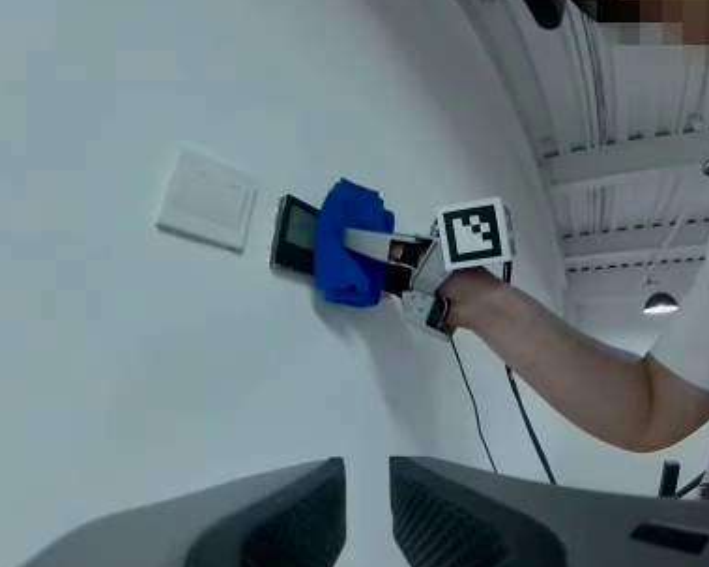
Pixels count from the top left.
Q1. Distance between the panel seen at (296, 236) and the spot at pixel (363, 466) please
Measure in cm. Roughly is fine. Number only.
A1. 33

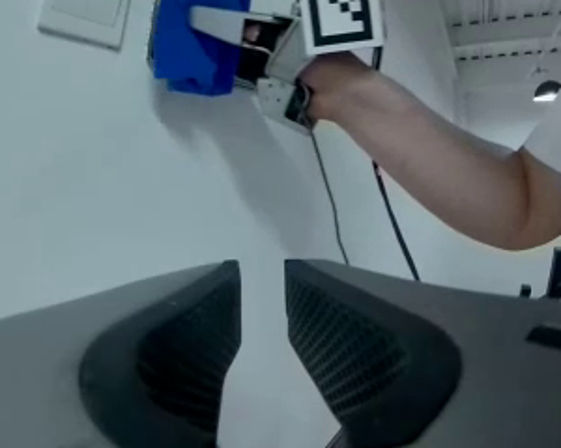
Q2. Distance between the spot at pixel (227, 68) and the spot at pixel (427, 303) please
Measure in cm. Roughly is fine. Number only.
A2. 29

